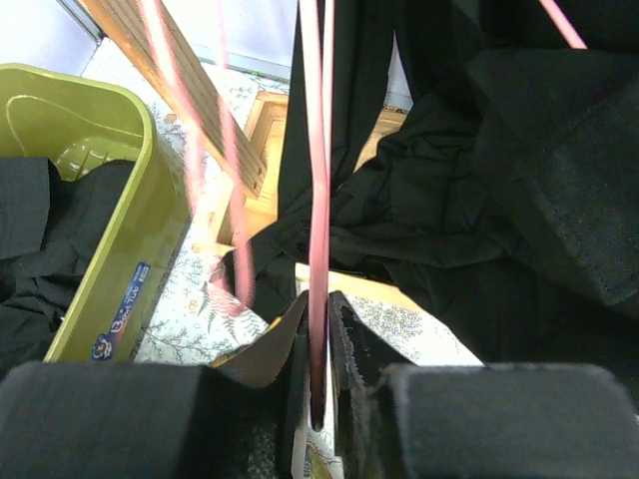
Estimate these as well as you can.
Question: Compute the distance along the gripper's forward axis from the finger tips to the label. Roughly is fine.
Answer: 11 centimeters

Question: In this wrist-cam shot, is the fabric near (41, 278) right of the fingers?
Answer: No

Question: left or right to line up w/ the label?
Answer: Left

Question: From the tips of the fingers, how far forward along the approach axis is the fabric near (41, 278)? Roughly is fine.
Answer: 17 centimeters

